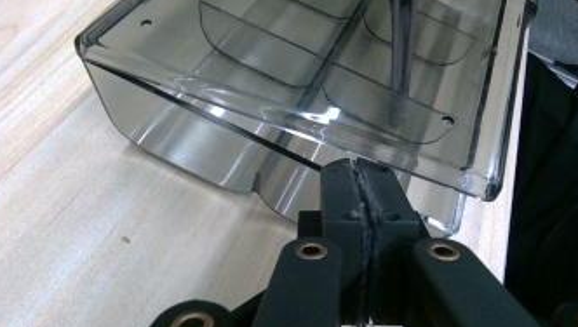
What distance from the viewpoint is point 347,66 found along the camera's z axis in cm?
19.5

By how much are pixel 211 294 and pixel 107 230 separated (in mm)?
44

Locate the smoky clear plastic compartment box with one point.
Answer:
(300, 70)

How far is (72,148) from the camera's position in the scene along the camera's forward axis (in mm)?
152

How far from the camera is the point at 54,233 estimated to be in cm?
13.5

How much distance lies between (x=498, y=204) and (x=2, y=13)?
24.1 cm

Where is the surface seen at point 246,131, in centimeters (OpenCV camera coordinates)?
(-1.4, -1.0, 12.5)

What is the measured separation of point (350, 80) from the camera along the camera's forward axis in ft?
0.623

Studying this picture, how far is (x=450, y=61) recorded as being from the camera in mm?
206

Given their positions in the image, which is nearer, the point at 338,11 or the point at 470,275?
the point at 470,275

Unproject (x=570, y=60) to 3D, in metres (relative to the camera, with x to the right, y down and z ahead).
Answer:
(1.022, -0.378, 1.287)

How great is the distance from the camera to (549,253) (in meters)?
0.268

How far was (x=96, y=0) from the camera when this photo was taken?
0.193 m

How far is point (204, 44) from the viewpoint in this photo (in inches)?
7.42

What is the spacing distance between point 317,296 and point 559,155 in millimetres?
338

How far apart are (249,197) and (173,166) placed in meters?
0.033

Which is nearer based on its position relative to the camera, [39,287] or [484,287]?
[484,287]

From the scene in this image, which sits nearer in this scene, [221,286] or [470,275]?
[470,275]
